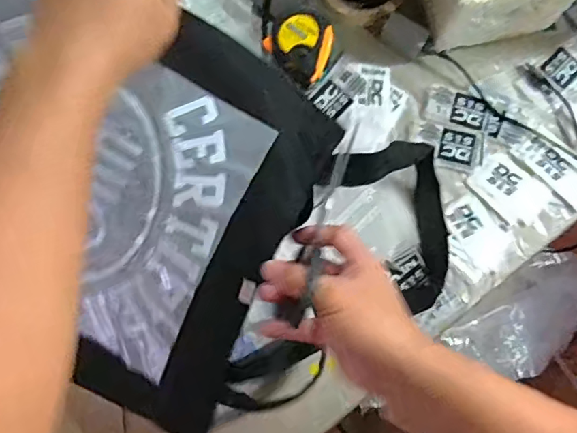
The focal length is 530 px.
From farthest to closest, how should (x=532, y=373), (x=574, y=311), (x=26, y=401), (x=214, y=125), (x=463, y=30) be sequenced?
(x=574, y=311)
(x=532, y=373)
(x=463, y=30)
(x=214, y=125)
(x=26, y=401)

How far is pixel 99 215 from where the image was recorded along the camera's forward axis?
50.0 centimetres

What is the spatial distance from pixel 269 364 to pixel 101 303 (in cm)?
17.0

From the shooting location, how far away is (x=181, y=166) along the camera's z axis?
0.47 m

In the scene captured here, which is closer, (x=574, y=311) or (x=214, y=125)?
(x=214, y=125)

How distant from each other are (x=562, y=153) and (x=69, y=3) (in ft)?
1.65

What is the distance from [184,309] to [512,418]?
0.886ft

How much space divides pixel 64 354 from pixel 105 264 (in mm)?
240

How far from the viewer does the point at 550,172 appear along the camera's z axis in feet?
1.85

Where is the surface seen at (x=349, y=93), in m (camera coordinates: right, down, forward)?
(0.068, -0.138, 0.583)

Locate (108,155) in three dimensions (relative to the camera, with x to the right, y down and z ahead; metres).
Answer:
(-0.166, -0.057, 0.490)

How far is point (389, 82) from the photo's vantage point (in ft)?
1.92

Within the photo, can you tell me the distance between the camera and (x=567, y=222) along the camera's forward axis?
56.1 centimetres

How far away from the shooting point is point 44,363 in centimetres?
26.1

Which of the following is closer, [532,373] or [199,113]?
[199,113]

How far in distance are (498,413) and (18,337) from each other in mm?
299

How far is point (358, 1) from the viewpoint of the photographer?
59.1 centimetres

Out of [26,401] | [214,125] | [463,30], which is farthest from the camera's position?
[463,30]

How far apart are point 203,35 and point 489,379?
377mm

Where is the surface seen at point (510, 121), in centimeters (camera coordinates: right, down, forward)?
(24.7, -10.7, 57.9)

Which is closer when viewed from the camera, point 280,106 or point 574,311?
point 280,106

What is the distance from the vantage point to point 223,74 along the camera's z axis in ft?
1.61

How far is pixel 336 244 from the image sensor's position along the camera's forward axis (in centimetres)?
43.8
